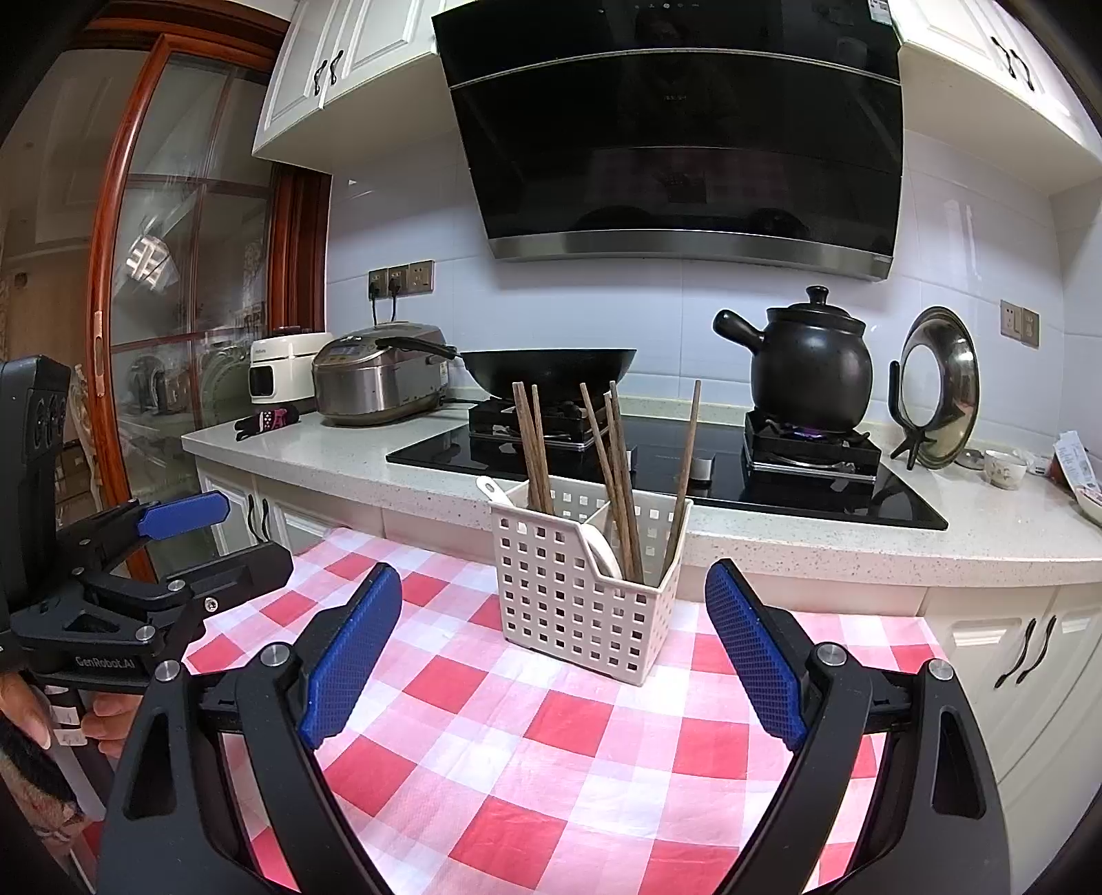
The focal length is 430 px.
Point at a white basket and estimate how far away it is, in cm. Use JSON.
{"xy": [610, 626], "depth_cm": 31.4}
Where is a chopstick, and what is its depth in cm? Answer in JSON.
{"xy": [690, 436], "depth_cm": 34.3}
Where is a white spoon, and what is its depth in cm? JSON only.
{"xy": [606, 560], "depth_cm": 30.9}
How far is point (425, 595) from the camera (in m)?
0.45
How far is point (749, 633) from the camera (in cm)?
9.0
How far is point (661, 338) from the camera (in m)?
0.93
